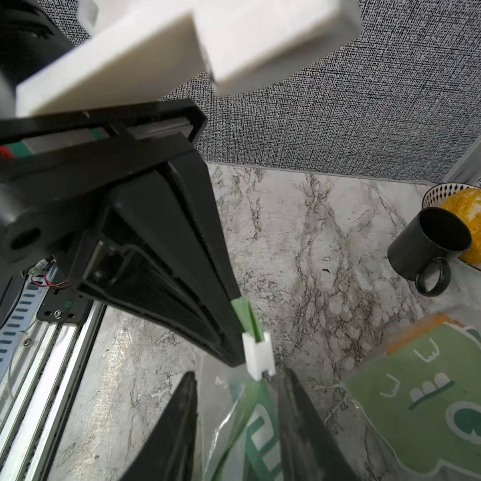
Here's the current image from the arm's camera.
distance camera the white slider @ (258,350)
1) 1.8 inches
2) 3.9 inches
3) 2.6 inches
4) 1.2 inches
2)
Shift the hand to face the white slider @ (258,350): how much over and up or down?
0.2 inches to the right, 0.3 inches up
